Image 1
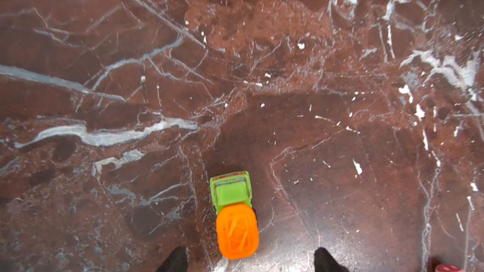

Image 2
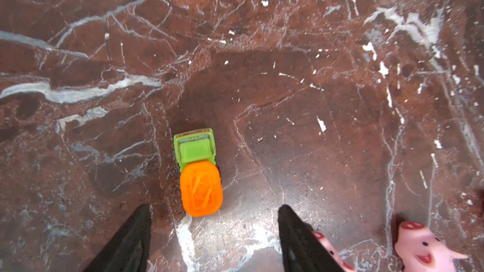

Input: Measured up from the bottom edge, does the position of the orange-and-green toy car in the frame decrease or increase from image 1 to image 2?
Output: increase
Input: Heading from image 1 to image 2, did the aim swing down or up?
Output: down
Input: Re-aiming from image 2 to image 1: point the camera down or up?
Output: up
